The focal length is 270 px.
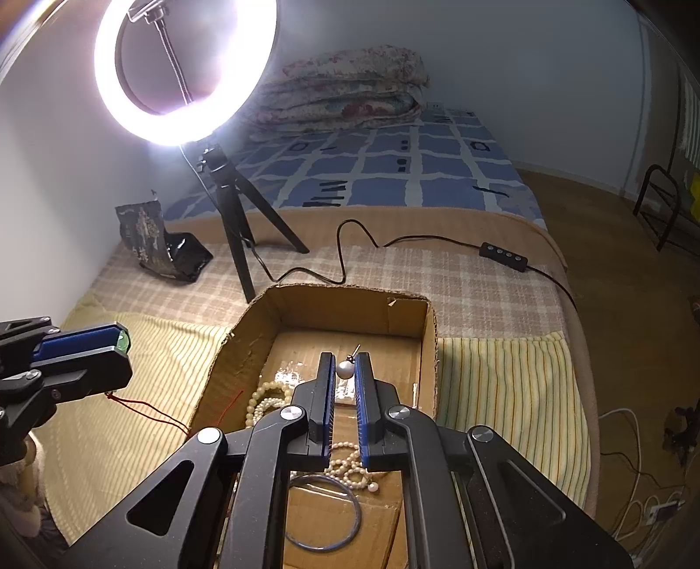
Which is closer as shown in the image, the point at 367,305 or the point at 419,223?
the point at 367,305

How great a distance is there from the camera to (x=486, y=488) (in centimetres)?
4.5

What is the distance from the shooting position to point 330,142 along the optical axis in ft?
2.572

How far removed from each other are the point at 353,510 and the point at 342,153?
2.553 ft

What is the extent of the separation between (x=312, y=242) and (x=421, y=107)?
74.8 centimetres

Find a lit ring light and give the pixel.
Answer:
[184,70]

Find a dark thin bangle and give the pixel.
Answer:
(326,512)

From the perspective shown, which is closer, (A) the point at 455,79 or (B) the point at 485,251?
(B) the point at 485,251

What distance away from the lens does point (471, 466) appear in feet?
0.189

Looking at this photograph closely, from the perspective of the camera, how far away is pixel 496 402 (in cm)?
19.8

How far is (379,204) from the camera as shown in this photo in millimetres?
471

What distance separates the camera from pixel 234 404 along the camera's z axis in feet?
0.716

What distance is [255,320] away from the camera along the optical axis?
25.2 centimetres

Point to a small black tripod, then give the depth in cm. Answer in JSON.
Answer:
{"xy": [236, 210], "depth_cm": 31.2}

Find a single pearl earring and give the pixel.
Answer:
(344, 370)

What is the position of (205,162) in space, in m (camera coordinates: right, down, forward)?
(-0.166, -0.154, 0.266)

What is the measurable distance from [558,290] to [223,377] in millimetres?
392

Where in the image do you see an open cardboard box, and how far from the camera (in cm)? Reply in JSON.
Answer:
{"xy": [411, 315], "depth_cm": 23.4}

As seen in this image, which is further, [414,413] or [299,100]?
[299,100]

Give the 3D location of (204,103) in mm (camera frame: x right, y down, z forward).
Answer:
(-142, -191, 197)

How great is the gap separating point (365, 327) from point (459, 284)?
12.8 centimetres

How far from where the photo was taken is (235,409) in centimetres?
21.6
